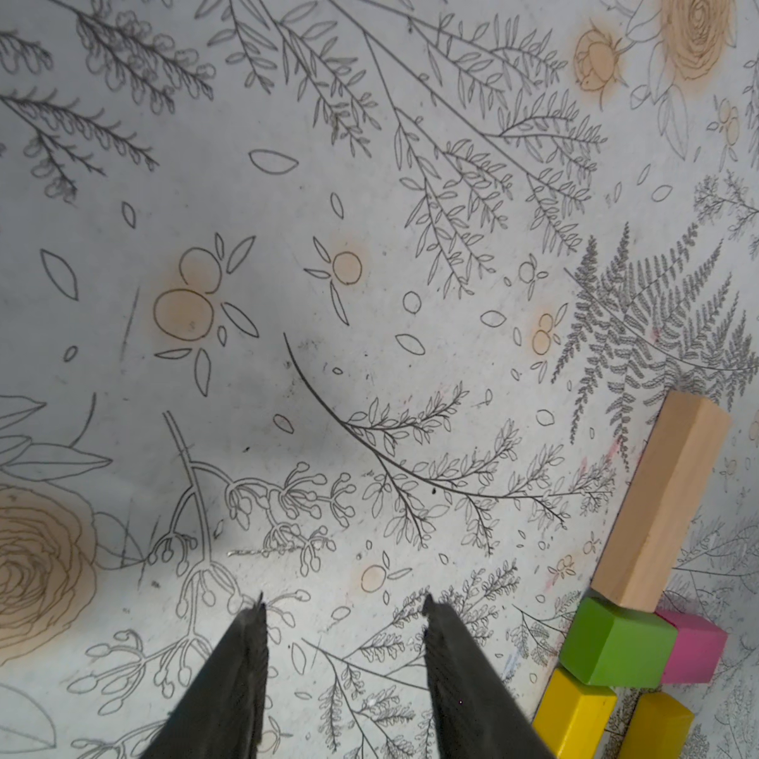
<question>How much higher or lower than the tool line is the yellow block at (574, 709), as seen by the wrist camera?</question>
<answer>Down 4.3 inches.</answer>
<question>Would the green block at (617, 649) remain out ahead of the end effector after it moves 3 inches forward? Return a boolean.</question>
<answer>False</answer>
<question>Do you know how far the fingertips are from the long tan wooden block at (684, 446)?</question>
<answer>Approximately 6.4 inches.</answer>
<question>The pink block at (701, 641): how do the jaws need to move on all three axes to get there?</question>
<answer>Right 7.3 inches; down 4.8 inches; forward 3.0 inches.</answer>
<question>So is the green block at (617, 649) left of the fingers, or right of them?</question>
<answer>Right.</answer>
<question>how far left or right do the fingers have to go to be in line with the yellow block at (574, 709)</question>
<answer>Right 3.9 inches.</answer>
